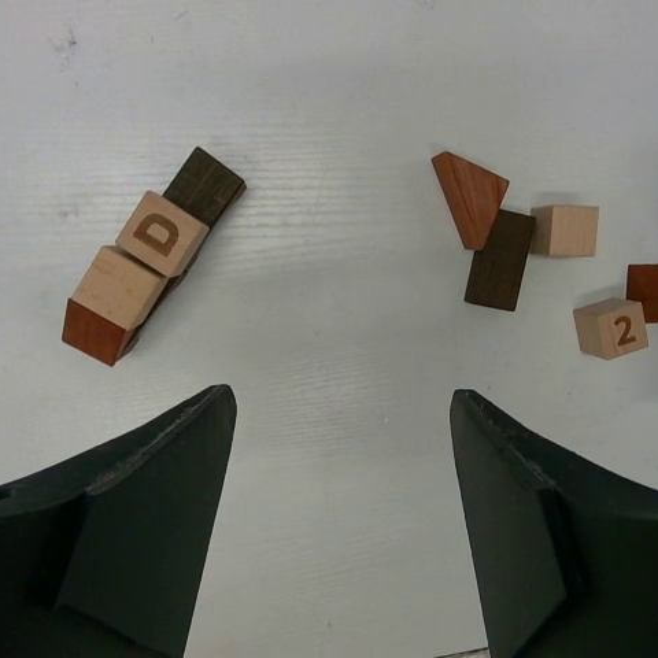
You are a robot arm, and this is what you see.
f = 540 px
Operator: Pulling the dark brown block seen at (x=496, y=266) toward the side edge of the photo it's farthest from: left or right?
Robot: left
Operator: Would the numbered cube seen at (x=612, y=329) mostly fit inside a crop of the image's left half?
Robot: no
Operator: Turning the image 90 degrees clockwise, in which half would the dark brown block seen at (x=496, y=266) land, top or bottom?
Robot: bottom
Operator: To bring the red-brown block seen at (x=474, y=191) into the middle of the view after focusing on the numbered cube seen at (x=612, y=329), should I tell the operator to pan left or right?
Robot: left
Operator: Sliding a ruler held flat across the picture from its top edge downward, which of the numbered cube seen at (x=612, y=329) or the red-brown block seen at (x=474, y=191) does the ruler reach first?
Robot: the red-brown block
